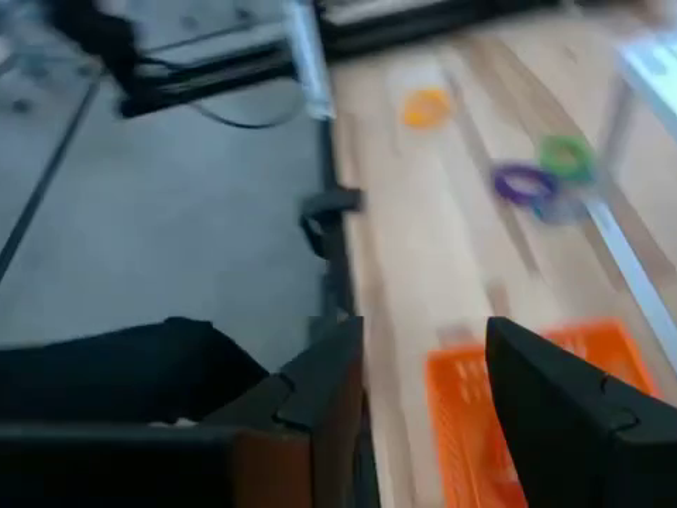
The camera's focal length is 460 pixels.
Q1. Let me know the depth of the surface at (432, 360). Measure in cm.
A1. 25.6cm

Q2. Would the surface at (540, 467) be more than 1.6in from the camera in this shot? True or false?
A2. true

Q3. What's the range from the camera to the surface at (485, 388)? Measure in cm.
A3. 27.5cm

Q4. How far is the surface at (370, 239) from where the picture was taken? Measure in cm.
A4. 39.9cm

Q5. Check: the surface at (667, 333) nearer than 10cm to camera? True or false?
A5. false

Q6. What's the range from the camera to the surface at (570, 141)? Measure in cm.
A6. 40.8cm

